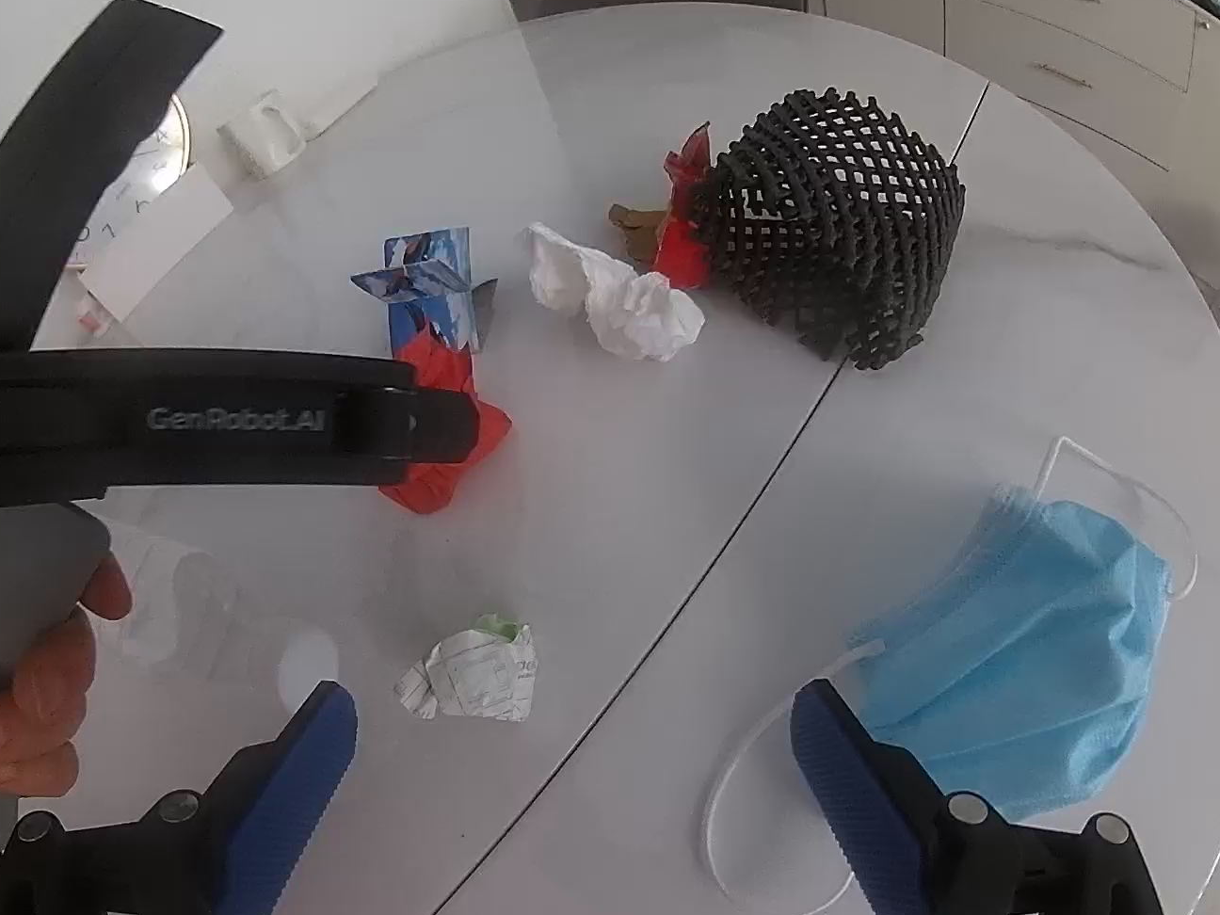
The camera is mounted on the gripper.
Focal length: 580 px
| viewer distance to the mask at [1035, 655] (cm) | 9.9 |
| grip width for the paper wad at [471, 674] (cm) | 2.4 |
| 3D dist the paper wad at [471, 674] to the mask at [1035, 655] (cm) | 14.6 |
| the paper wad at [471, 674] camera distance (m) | 0.155 |
